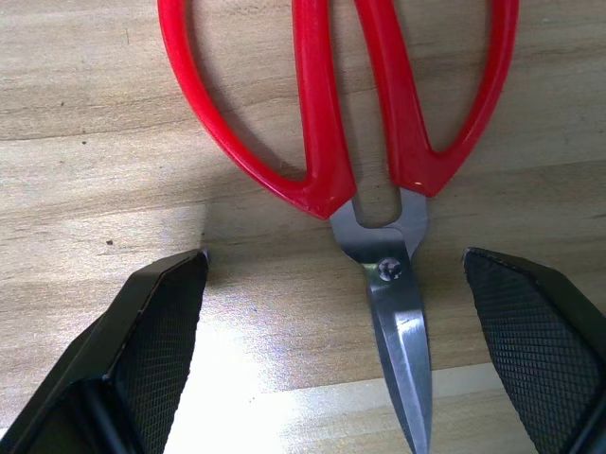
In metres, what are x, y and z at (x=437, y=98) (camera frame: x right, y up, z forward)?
(0.039, 0.038, 0.107)

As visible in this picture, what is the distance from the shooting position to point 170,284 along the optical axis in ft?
0.254

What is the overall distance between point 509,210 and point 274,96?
78mm

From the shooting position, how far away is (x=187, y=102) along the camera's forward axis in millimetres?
104

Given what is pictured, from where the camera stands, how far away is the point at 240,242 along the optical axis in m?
0.109

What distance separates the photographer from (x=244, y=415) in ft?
0.378

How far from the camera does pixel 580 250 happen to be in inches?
4.55

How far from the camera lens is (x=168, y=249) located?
0.108 meters

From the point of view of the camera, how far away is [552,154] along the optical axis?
0.112m

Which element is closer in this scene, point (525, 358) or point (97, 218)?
point (525, 358)

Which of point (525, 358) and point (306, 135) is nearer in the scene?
point (525, 358)

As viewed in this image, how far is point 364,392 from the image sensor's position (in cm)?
11.6

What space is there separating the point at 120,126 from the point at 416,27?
8.8 cm

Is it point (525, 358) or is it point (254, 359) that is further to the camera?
point (254, 359)

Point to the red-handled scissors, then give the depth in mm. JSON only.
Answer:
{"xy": [325, 142], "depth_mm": 102}

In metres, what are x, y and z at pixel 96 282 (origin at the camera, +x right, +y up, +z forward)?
(-0.060, -0.016, 0.107)

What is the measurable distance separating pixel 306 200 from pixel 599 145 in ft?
0.303

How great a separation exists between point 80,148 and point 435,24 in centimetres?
10.7
